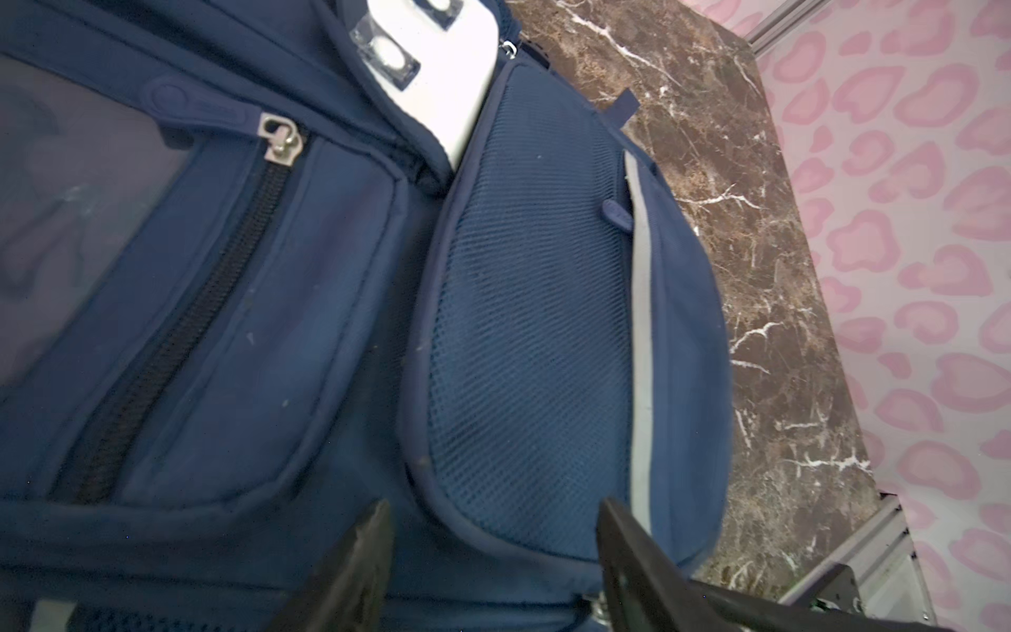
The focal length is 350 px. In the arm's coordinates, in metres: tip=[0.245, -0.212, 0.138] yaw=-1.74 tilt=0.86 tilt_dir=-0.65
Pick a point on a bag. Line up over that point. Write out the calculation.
Bag: at (212, 306)
Going straight down, the gripper lands at: (483, 517)
Error right in the picture ~ -0.072 m
Error up in the picture ~ 0.052 m
Picture right, in the arm's axes = (cos(yaw), sin(yaw)) = (cos(-1.74), sin(-1.74)) = (-0.168, -0.986)
Picture up, in the arm's axes = (-sin(yaw), cos(yaw)) = (0.986, -0.168)
Move = error right * picture right + error up * picture up = -0.072 * (-0.168, -0.986) + 0.052 * (0.986, -0.168) = (0.063, 0.062) m
Goal = tip + move = (0.245, -0.212) + (0.063, 0.062) = (0.308, -0.150) m
Length of the move = sqrt(0.063**2 + 0.062**2) = 0.088 m
Lined up already (within 0.02 m)? 0.088 >= 0.02, so no
